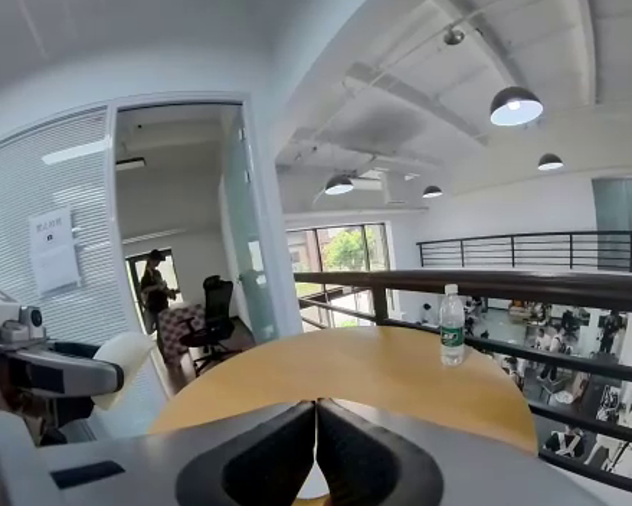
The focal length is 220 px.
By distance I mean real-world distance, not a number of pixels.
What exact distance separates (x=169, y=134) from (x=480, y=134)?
651.1cm

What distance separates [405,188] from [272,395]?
16.401 ft

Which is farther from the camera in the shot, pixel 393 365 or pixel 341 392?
pixel 393 365

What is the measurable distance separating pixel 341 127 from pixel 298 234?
260.5cm

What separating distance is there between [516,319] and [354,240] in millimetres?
4789

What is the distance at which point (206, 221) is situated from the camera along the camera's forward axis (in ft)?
12.61

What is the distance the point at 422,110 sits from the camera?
3361 millimetres

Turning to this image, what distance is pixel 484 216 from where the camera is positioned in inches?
198.40

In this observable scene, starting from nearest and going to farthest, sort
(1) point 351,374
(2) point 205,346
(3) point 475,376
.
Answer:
(3) point 475,376 < (1) point 351,374 < (2) point 205,346

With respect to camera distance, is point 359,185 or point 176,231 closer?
point 176,231

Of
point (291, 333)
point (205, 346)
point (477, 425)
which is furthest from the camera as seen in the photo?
point (205, 346)

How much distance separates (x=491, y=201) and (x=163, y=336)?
7.41 metres

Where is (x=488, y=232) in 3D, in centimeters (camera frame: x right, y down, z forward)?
(465.1, -70.0, 498.4)

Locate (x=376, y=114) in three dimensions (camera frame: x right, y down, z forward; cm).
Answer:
(109.0, -259.8, 371.3)

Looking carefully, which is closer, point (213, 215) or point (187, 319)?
point (187, 319)

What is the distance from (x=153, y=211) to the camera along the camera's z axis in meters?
3.36

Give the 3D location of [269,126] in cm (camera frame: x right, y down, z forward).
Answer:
(-34.9, -97.6, 157.0)

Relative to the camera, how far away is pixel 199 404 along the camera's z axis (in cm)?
50.7

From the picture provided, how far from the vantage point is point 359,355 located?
69.0cm

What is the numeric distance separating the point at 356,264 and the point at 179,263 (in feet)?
14.72

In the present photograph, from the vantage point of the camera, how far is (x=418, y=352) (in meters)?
0.62

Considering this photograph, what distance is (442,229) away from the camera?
614.0 cm

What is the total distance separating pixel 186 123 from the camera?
9.518 ft
